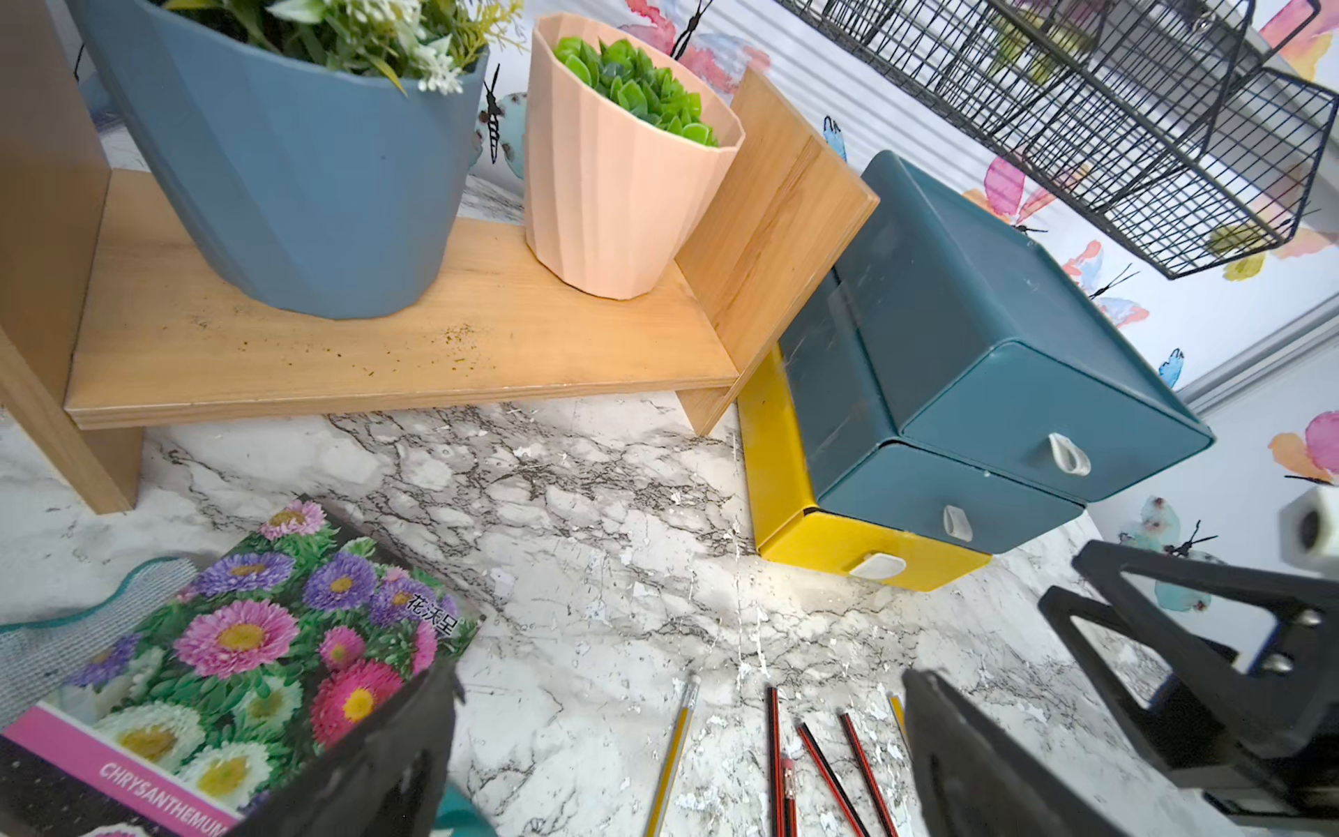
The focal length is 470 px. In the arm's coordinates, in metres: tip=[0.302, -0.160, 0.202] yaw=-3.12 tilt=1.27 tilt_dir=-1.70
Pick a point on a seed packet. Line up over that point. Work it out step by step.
Seed packet: pixel (239, 652)
Going straight down, the gripper lands at: (494, 813)
Offset right in the image: about -0.120 m
Offset up in the image: about 0.043 m
Image right, in the arm's axes = (cos(yaw), sin(yaw)) = (cos(-3.12), sin(-3.12)) = (-1.000, -0.022)
Image up, in the arm's axes = (-sin(yaw), cos(yaw)) = (0.022, -1.000)
Move = offset right * image right + offset up * image up = -0.120 * (-1.000, -0.022) + 0.043 * (0.022, -1.000) = (0.121, -0.040) m
New position = tip + move = (0.302, -0.160) + (0.121, -0.040) = (0.423, -0.200) m
Distance to move = sqrt(0.121^2 + (-0.040)^2) = 0.127 m
Lined up to begin with (within 0.02 m)? 0.127 >= 0.02, so no
